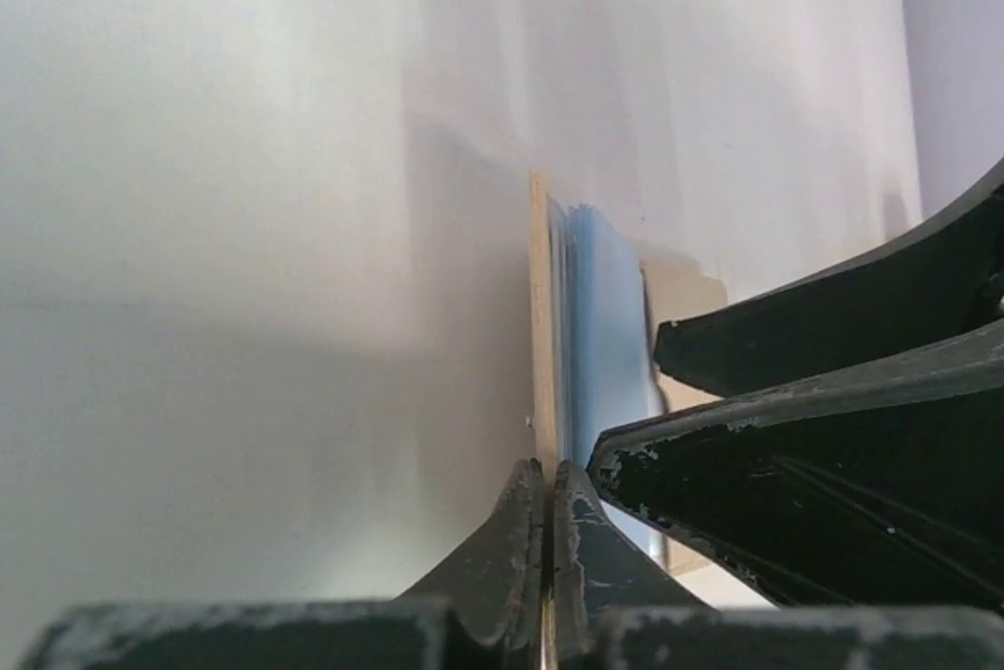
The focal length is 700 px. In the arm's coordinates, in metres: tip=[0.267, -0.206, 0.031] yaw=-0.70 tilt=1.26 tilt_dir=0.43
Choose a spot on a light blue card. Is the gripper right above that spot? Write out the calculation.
Light blue card: pixel (605, 312)
Spot straight below the gripper: (552, 477)
Error right in the image ≈ 0.027 m
Error up in the image ≈ 0.042 m
Image right, in the arm's axes = (cos(yaw), sin(yaw)) = (cos(-0.70), sin(-0.70)) = (0.765, -0.644)
Image up, in the arm's axes = (-sin(yaw), cos(yaw)) = (0.644, 0.765)
Move = error right × image right + error up × image up = 0.027 × (0.765, -0.644) + 0.042 × (0.644, 0.765) = (0.048, 0.015) m
Goal = tip + move = (0.267, -0.206) + (0.048, 0.015) = (0.315, -0.191) m
Distance to move = √(0.048² + 0.015²) = 0.050 m
Lined up (within 0.02 m)? 0.050 ≥ 0.02, so no
